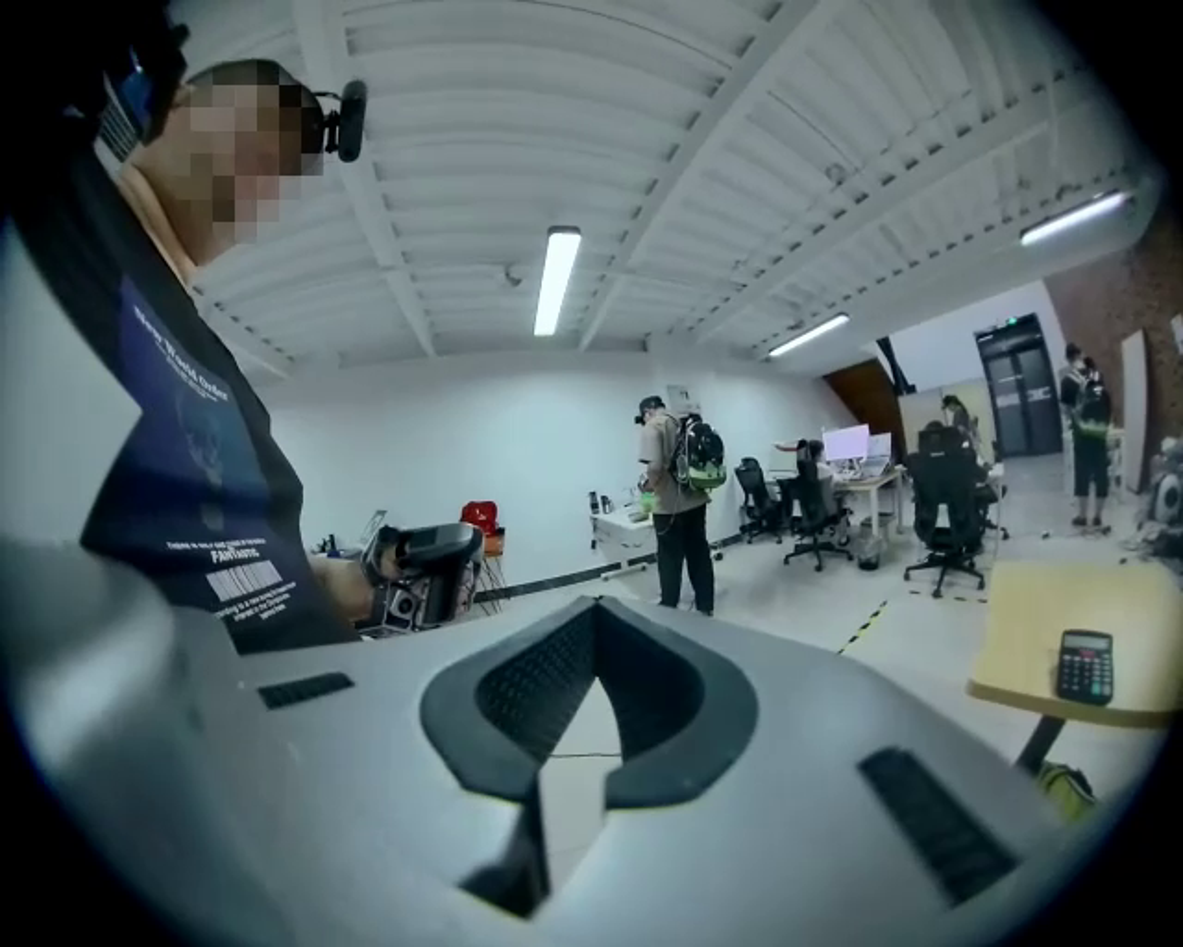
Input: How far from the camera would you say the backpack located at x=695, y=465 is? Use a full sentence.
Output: Measured from the camera, the backpack located at x=695, y=465 is 1.7 metres away.
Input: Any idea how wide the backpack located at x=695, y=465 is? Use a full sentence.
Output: The backpack located at x=695, y=465 measures 0.3 metres across.
